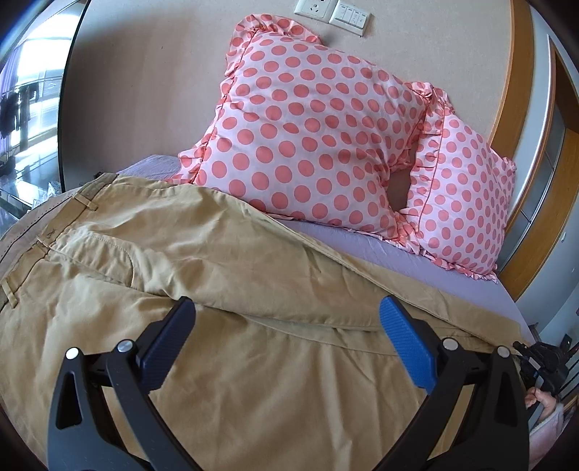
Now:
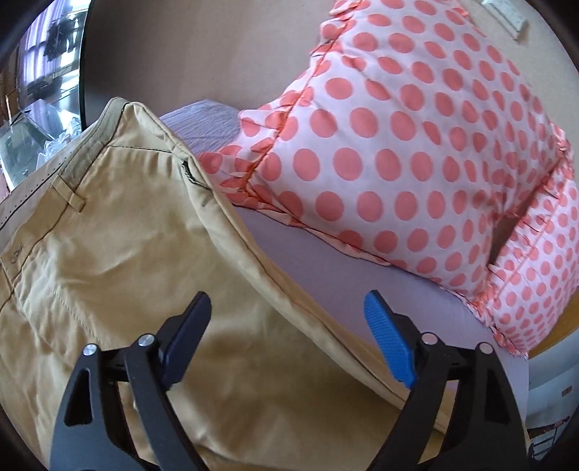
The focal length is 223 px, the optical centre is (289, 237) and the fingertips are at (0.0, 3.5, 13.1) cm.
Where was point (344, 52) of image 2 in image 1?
[231, 101]
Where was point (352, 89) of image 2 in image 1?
[236, 121]
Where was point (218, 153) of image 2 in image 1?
[171, 178]
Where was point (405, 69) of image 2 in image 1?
[267, 98]
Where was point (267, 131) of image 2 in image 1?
[196, 160]
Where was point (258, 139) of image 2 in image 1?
[192, 167]
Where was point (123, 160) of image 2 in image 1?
[120, 189]
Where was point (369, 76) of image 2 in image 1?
[246, 111]
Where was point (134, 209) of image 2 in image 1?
[129, 207]
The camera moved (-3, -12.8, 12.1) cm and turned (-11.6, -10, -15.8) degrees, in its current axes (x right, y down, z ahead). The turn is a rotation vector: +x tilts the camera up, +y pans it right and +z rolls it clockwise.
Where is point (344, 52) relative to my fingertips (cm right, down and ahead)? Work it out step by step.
In image 1: (231, 101)
Lens distortion: too large to triangulate
Estimated depth ≈ 17.7 cm
Right of the camera ≈ 6.1 cm
Down from the camera ≈ -20.3 cm
Offset = (right, down, depth) − fingertips = (6.1, -20.3, 17.7) − (0.0, 3.5, 13.1) = (6.1, -23.8, 4.6) cm
If I closed now, would that point be between the fingertips? no
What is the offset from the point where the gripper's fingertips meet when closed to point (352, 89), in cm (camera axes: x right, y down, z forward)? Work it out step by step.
In image 1: (236, 121)
Lens distortion: too large to triangulate
Estimated depth ≈ 17.3 cm
Right of the camera ≈ 6.1 cm
Down from the camera ≈ -14.1 cm
Offset = (right, down, depth) − fingertips = (6.1, -14.1, 17.3) − (0.0, 3.5, 13.1) = (6.1, -17.6, 4.2) cm
If I closed now, would that point be between the fingertips? no
